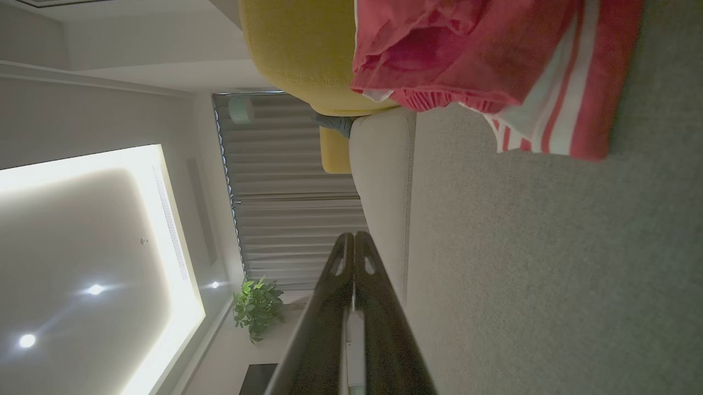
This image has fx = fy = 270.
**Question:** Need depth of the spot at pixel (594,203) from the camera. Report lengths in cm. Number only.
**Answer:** 12.0

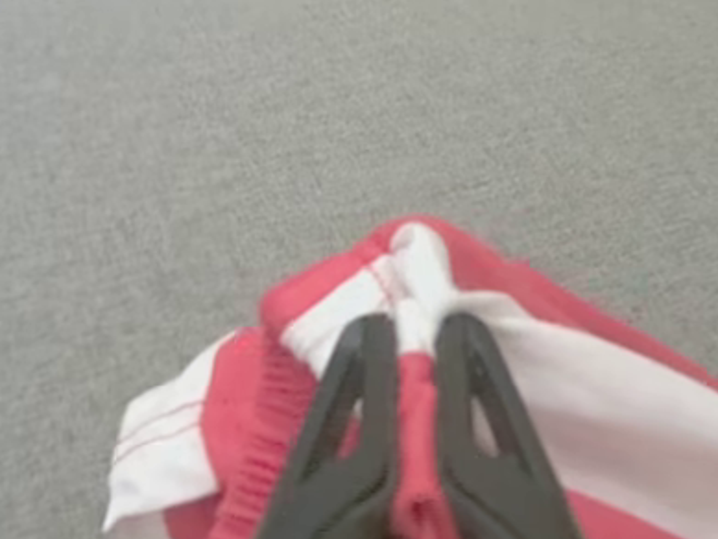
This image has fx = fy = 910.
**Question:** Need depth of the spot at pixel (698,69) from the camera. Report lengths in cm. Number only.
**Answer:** 30.1

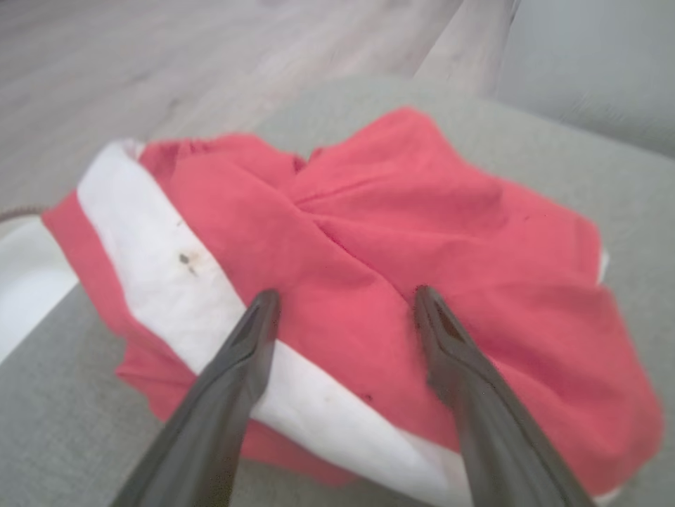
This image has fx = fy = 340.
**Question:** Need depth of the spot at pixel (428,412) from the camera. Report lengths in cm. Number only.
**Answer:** 8.2

